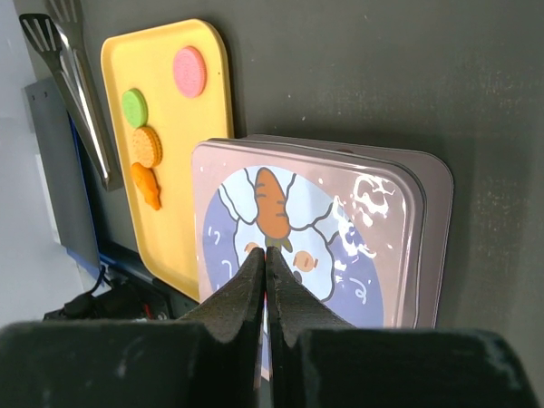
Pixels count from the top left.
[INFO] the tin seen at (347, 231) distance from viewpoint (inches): 7.7
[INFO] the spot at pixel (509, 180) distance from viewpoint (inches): 7.3
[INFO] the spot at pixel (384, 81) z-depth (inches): 8.5
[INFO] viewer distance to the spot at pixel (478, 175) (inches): 7.7
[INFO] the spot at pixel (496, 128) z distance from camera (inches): 7.2
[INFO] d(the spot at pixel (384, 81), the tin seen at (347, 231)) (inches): 3.8
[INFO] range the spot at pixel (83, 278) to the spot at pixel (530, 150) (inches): 33.9
